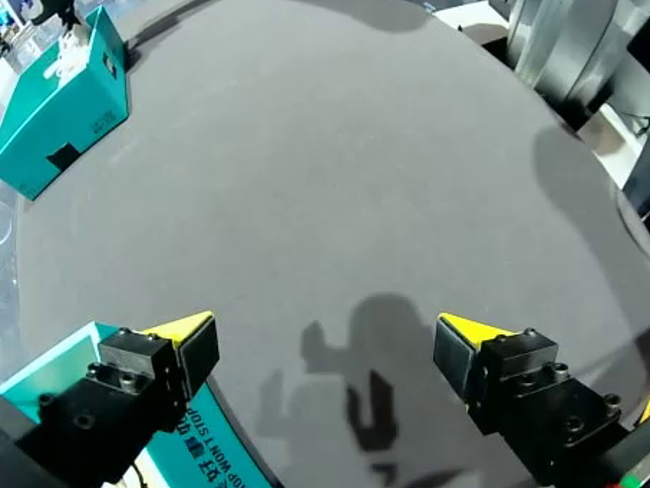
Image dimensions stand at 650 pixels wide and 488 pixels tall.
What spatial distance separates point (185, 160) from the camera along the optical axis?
0.382 meters

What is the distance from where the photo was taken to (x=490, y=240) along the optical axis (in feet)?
1.004

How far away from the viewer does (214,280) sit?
12.81 inches

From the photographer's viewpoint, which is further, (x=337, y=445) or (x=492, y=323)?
(x=492, y=323)

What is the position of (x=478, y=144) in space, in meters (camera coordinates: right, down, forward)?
(0.200, -0.126, 0.344)

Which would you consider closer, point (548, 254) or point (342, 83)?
point (548, 254)

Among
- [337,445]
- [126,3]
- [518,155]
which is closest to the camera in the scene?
[337,445]

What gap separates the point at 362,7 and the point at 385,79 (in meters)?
0.235

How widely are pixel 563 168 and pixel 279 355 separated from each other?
0.435m

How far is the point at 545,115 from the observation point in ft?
1.138

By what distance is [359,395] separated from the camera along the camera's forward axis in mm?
274

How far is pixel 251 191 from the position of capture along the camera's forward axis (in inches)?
13.98

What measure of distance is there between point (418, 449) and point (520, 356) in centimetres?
26.0

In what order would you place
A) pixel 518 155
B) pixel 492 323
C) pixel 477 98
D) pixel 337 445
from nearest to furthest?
pixel 337 445, pixel 492 323, pixel 518 155, pixel 477 98

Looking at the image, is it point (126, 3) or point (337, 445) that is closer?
point (337, 445)

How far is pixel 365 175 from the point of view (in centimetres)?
34.6

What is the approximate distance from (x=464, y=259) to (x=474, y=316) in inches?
2.51

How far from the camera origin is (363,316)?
29.9 cm

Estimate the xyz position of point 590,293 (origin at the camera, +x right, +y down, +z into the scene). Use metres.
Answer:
(0.327, 0.075, 0.267)

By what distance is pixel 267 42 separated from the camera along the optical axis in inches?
17.67

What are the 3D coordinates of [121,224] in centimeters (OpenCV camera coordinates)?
(-29.0, -1.9, 36.2)

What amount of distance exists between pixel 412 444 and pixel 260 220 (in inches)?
11.67

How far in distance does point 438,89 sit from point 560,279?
1.018 ft
